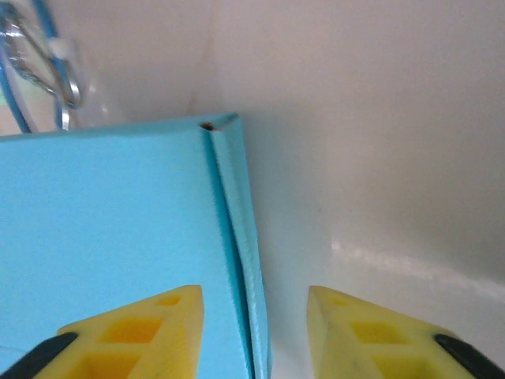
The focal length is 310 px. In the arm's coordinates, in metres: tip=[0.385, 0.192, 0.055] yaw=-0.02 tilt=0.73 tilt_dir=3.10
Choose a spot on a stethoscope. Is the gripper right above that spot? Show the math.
Stethoscope: pixel (16, 31)
Going straight down, the gripper lands at: (327, 240)
Error right in the image ≈ -0.342 m
Error up in the image ≈ 0.078 m
Image right, in the arm's axes = (cos(yaw), sin(yaw)) = (cos(-0.02), sin(-0.02)) = (1.000, -0.020)
Image up, in the arm's axes = (-sin(yaw), cos(yaw)) = (0.020, 1.000)
Move = error right · image right + error up · image up = -0.342 · (1.000, -0.020) + 0.078 · (0.020, 1.000) = (-0.340, 0.085) m
New position = tip + move = (0.385, 0.192) + (-0.340, 0.085) = (0.045, 0.277) m
Distance to move = √((-0.340)² + 0.085²) = 0.350 m
Lined up (within 0.02 m)? 0.350 ≥ 0.02, so no
